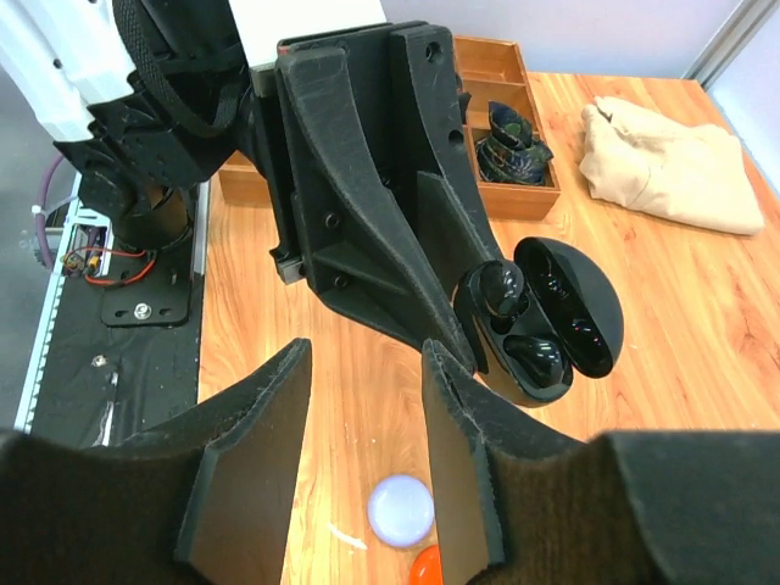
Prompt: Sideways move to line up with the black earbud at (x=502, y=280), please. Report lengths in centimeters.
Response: right: 4.3 centimeters

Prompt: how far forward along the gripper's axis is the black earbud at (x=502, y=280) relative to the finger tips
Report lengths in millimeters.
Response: 16 millimeters

